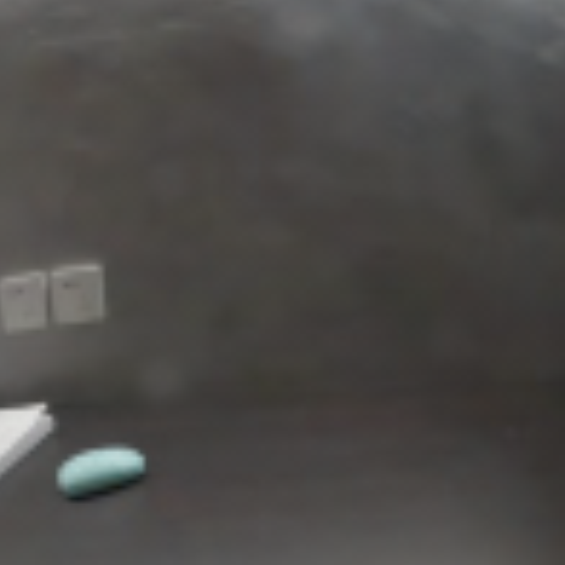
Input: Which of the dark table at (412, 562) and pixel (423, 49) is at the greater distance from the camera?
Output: pixel (423, 49)
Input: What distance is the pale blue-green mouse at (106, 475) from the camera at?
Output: 51.3 cm
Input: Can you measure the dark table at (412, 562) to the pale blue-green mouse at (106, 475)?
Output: 34.5 cm
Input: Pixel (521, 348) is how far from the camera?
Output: 85.9 cm
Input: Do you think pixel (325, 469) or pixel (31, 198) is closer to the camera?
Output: pixel (325, 469)
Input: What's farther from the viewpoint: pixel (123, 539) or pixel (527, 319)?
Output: pixel (527, 319)
